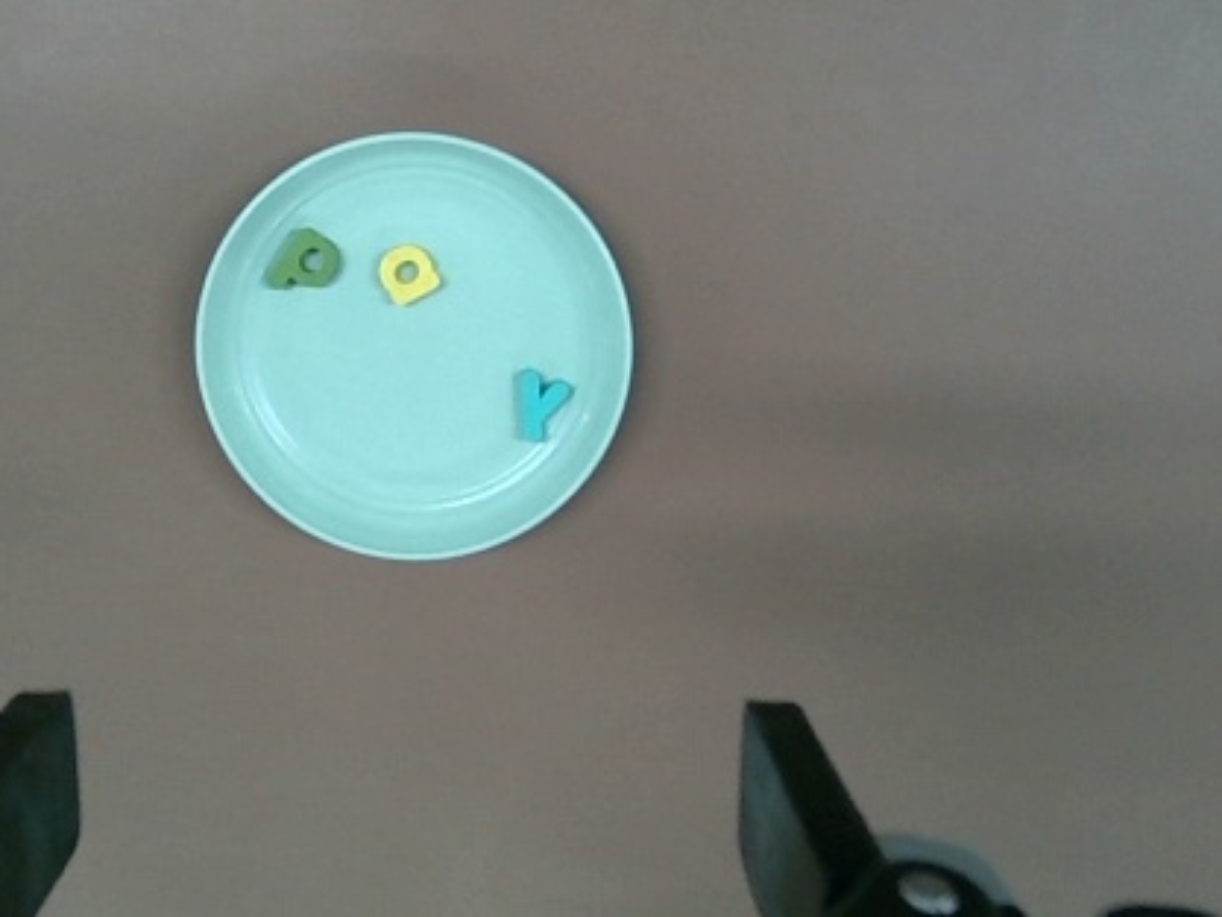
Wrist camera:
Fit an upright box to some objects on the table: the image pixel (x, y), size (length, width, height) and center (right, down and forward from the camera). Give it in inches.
turquoise plate: [411, 347]; [7.7, 7.7, 0.8]; [-3.6, -2.0, 20.7] in

